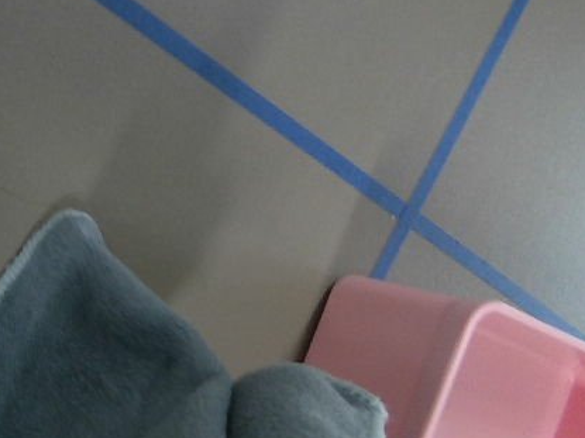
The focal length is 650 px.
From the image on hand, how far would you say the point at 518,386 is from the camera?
437mm

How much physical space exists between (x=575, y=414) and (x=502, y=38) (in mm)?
260

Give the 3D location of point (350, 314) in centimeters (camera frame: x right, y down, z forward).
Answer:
(2.9, 4.8, 32.7)

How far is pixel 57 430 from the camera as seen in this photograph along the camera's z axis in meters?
0.255

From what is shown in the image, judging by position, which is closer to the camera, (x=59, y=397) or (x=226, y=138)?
(x=59, y=397)

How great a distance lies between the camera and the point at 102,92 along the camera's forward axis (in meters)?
0.277

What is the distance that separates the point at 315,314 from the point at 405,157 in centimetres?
10.0

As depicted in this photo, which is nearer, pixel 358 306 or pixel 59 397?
pixel 59 397

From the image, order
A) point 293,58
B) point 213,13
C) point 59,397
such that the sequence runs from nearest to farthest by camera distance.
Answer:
point 59,397
point 213,13
point 293,58

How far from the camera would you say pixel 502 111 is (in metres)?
0.398

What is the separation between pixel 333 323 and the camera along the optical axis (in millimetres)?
337

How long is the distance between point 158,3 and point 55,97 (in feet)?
0.204

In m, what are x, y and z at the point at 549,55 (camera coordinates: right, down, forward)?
(0.155, -0.099, 0.411)

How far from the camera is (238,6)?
0.304 metres

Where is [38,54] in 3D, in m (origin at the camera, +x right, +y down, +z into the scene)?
(-0.104, -0.068, 0.262)

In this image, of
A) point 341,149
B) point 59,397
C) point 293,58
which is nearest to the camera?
point 59,397

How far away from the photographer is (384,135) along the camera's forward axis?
356 millimetres

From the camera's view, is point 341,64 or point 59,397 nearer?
point 59,397

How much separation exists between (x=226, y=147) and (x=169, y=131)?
2.9cm

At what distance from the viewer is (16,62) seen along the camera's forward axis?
0.846 feet

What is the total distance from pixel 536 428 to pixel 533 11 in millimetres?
272

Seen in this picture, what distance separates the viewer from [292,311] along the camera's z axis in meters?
0.341
